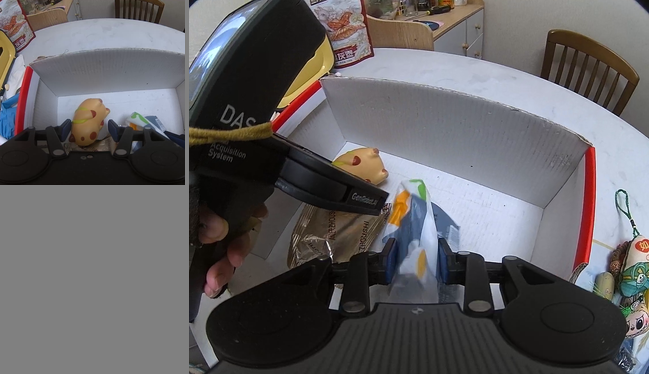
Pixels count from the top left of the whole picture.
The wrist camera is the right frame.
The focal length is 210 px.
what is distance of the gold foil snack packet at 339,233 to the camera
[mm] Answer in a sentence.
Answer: The z-distance from the camera to the gold foil snack packet at 339,233 is 175 mm.
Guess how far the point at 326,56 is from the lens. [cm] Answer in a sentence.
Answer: The point at 326,56 lies at roughly 36 cm from the camera.
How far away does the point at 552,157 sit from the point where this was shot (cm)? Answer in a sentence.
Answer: The point at 552,157 sits 15 cm from the camera.
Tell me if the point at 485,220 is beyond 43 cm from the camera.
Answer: no
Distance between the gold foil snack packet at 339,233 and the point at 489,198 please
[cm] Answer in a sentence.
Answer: The gold foil snack packet at 339,233 and the point at 489,198 sit about 16 cm from each other.
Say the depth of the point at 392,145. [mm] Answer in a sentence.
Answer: The point at 392,145 sits 251 mm from the camera.
